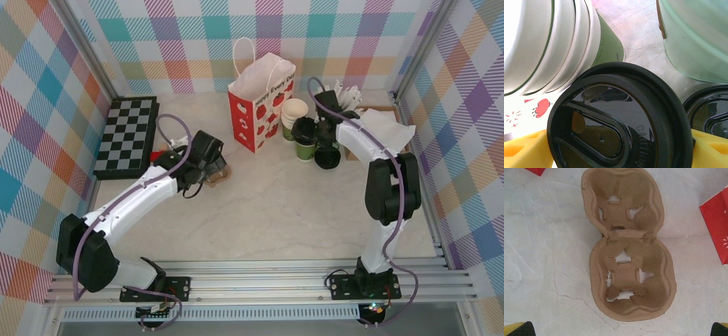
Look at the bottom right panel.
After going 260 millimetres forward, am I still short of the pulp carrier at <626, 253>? No.
